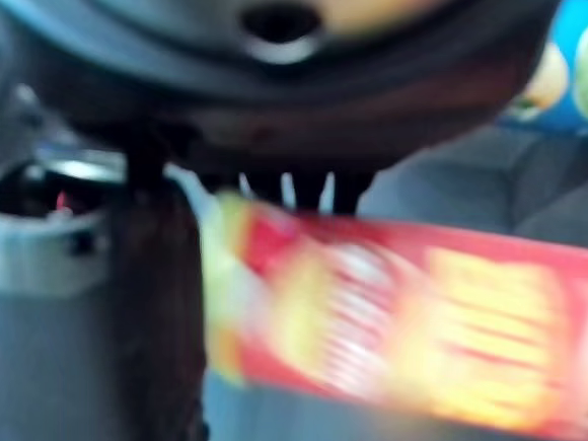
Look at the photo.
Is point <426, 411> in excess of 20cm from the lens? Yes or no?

no

